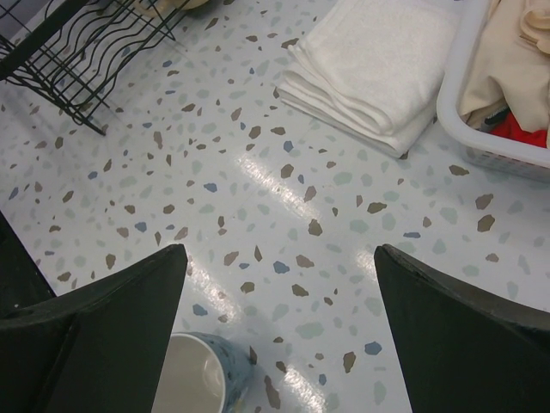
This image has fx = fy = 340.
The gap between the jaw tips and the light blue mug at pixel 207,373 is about 26.3 centimetres.
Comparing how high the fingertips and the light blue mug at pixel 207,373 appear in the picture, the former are higher.
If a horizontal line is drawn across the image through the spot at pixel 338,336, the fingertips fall above it.
